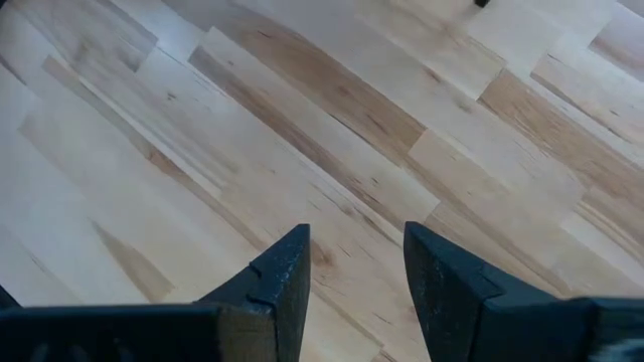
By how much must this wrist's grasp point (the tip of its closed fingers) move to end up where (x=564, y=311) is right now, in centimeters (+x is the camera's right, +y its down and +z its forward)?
(2.1, -0.1, -6.6)

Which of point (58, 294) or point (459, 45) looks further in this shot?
point (58, 294)

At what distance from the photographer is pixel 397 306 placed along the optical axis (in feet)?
0.957

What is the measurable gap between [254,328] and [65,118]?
16.32 inches

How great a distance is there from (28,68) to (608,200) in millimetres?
588

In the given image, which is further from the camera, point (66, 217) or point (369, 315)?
point (66, 217)

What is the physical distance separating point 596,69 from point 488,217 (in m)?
0.154

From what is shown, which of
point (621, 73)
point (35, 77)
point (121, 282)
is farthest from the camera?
point (35, 77)

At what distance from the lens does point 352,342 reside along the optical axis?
29.6 cm

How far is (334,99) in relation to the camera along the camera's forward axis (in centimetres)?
30.6

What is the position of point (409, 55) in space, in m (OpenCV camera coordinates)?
(0.075, -0.115, 0.297)

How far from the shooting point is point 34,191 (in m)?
0.350

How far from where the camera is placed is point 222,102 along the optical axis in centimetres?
32.2

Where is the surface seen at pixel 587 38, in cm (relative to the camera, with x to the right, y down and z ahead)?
(22.2, -12.2, 27.6)

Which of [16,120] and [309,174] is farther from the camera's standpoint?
[16,120]

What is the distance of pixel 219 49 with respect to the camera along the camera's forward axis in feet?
1.064

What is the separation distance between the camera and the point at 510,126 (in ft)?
0.928

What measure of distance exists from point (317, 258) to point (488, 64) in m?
0.233

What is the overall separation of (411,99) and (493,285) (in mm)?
254

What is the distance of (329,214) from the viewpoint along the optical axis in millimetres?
303

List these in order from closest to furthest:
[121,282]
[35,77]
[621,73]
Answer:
[621,73] → [121,282] → [35,77]

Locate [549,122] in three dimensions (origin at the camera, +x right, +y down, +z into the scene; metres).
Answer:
(0.192, -0.051, 0.278)

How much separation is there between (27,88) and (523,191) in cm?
51.7

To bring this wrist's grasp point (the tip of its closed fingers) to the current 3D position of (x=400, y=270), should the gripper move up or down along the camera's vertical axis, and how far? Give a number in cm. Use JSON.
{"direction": "down", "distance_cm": 6.2}

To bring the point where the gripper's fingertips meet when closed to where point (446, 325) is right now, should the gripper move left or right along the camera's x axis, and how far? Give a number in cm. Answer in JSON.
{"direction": "right", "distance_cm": 1.7}

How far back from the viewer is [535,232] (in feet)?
0.910

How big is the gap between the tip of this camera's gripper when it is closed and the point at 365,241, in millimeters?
194
